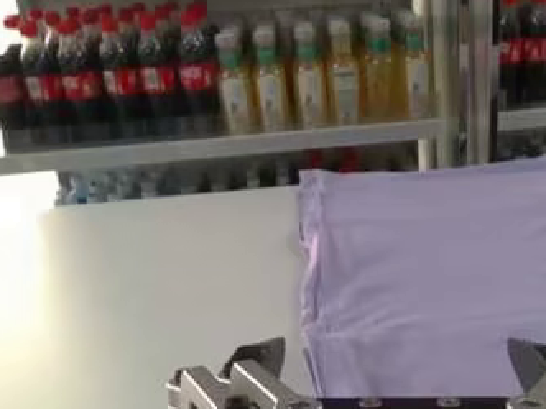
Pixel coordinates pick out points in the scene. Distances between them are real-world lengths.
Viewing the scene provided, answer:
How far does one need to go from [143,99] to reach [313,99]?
0.32 m

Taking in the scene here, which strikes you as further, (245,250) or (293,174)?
(293,174)

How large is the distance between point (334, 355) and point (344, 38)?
0.84 meters

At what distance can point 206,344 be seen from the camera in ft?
1.11

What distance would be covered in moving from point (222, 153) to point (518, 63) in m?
0.62

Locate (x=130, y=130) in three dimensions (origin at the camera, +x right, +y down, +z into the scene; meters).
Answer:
(-0.267, -0.142, 1.110)

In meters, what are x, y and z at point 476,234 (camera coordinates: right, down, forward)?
(0.166, 0.024, 0.425)

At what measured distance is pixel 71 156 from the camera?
110.4 cm

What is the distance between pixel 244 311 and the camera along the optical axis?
14.50 inches

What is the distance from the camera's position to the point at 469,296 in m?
0.34

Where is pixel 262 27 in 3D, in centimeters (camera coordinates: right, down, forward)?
(-1.6, -34.4, 108.1)

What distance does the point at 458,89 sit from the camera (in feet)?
3.13

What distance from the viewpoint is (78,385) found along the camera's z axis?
1.056 ft

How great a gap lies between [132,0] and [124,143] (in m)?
0.43

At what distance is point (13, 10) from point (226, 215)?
1.13 meters

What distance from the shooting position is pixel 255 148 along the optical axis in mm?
1080

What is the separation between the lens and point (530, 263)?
37.0 cm

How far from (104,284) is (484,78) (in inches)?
29.76

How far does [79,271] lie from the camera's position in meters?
0.45

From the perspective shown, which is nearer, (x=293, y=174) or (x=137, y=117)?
(x=137, y=117)

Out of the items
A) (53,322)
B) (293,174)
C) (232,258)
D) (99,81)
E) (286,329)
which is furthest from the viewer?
(293,174)

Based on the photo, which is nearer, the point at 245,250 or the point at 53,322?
the point at 53,322

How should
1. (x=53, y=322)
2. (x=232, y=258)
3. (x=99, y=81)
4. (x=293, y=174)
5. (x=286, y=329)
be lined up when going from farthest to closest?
(x=293, y=174) > (x=99, y=81) > (x=232, y=258) > (x=53, y=322) > (x=286, y=329)
